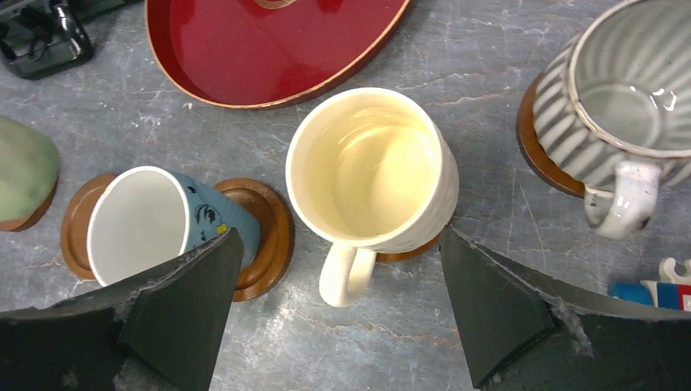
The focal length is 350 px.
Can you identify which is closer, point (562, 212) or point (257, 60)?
point (562, 212)

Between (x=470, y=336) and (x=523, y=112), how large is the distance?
0.197 m

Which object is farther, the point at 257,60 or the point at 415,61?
the point at 257,60

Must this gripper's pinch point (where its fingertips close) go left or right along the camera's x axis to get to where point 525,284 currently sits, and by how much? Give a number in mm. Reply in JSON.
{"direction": "right", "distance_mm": 46}

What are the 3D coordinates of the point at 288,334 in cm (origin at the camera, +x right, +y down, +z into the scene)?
(-4.6, 11.4, 29.1)

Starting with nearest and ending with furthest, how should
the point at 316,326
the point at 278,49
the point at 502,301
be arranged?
the point at 502,301, the point at 316,326, the point at 278,49

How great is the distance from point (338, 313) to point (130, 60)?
0.373 metres

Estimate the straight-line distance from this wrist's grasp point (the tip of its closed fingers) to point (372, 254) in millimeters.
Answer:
106

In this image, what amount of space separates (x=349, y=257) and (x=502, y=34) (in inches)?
8.68

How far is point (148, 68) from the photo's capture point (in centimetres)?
39.6

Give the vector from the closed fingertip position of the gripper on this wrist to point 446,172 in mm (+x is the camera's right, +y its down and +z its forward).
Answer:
(57, -30, 41)

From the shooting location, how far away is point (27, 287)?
0.394 m

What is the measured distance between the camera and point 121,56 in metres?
0.414

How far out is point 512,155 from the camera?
0.263 metres

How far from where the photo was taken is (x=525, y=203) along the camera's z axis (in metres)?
0.254

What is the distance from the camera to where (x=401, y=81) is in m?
0.300

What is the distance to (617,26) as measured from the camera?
201 millimetres

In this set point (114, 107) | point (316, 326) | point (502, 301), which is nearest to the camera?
point (502, 301)

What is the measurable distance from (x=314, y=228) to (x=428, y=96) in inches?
6.31

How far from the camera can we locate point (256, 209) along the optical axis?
31.0 centimetres

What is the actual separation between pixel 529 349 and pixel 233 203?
0.749 feet

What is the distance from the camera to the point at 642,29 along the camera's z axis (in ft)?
0.683

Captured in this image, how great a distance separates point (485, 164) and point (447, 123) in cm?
4.5

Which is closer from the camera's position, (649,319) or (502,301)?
(649,319)

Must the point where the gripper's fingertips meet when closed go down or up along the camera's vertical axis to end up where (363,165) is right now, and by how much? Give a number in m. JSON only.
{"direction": "up", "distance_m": 0.041}

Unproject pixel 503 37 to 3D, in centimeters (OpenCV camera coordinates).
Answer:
(12.8, -12.7, 28.0)

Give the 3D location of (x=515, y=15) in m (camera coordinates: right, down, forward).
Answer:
(0.138, -0.146, 0.280)
